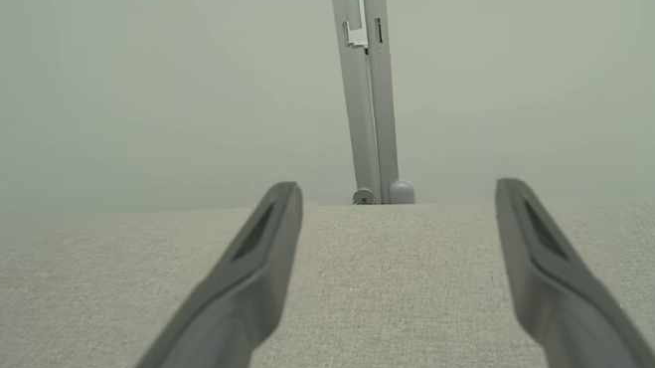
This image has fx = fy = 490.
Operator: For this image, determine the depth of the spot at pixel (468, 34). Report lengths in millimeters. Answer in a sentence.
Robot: Along the camera's viewing axis, the spot at pixel (468, 34) is 658 mm out.
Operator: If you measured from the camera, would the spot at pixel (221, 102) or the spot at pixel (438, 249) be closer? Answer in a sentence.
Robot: Of the spot at pixel (438, 249) and the spot at pixel (221, 102), the one nearer the lens is the spot at pixel (438, 249).
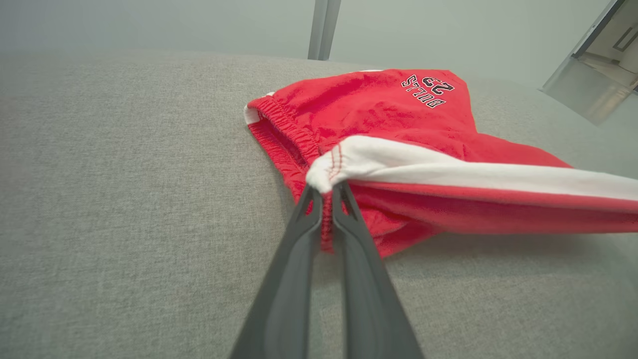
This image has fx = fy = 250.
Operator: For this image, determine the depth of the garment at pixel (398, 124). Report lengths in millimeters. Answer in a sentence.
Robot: Along the camera's viewing axis, the garment at pixel (398, 124) is 249 mm out.
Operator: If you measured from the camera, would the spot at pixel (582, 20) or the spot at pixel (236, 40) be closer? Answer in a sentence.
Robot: Of the spot at pixel (236, 40) and the spot at pixel (582, 20), the one nearer the lens is the spot at pixel (236, 40).
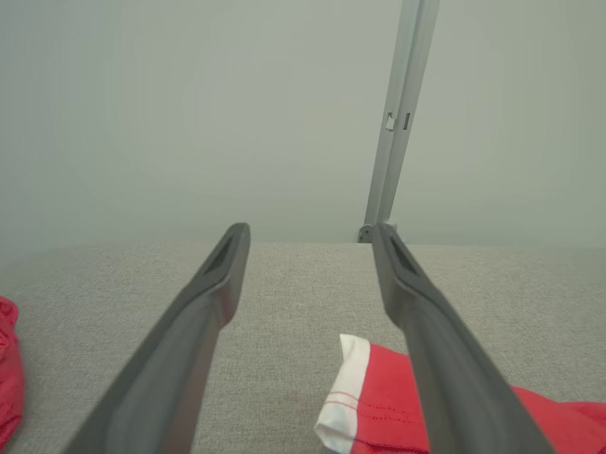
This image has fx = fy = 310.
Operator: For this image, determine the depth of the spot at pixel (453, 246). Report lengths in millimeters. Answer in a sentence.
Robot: Along the camera's viewing axis, the spot at pixel (453, 246) is 446 mm out.
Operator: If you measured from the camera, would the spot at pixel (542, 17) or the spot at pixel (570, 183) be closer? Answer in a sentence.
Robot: Of the spot at pixel (570, 183) and the spot at pixel (542, 17), the one nearer the lens is the spot at pixel (542, 17).
